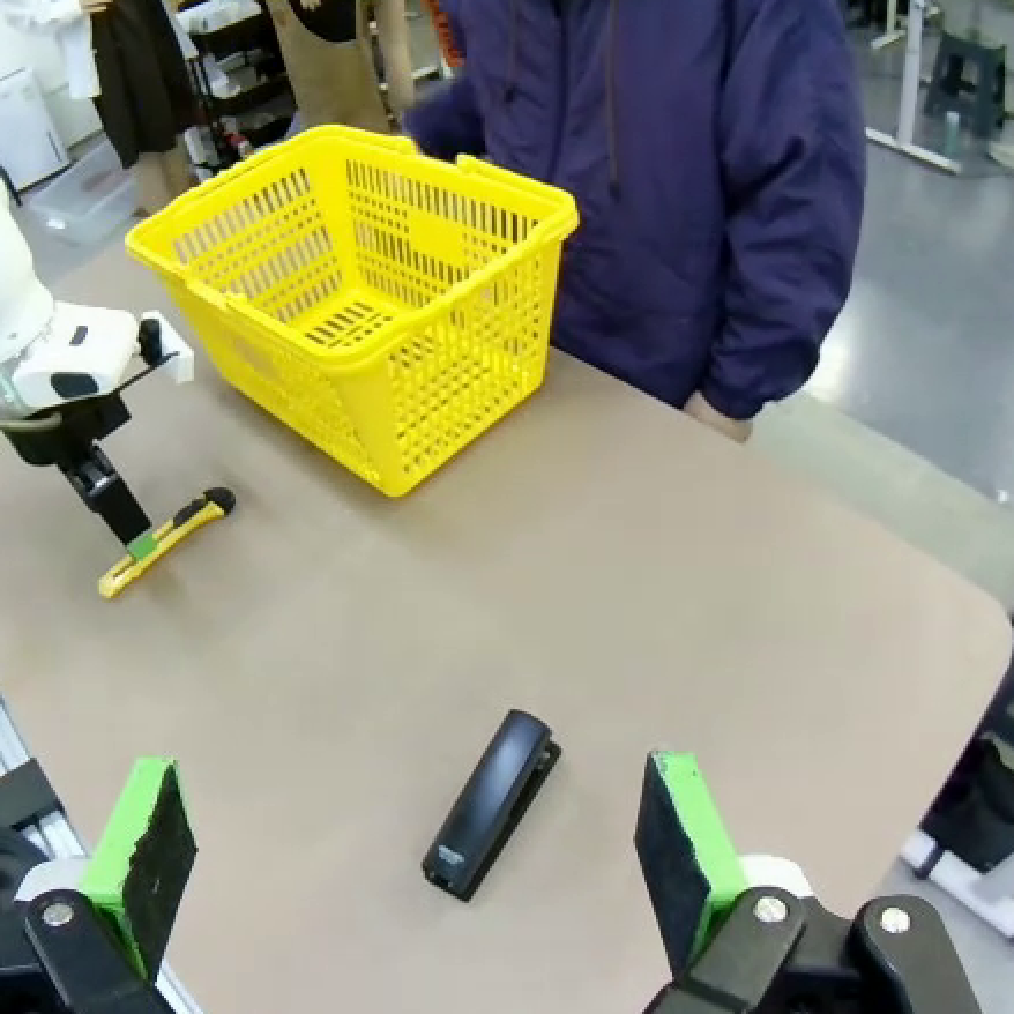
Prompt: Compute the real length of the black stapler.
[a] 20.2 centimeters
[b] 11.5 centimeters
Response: b

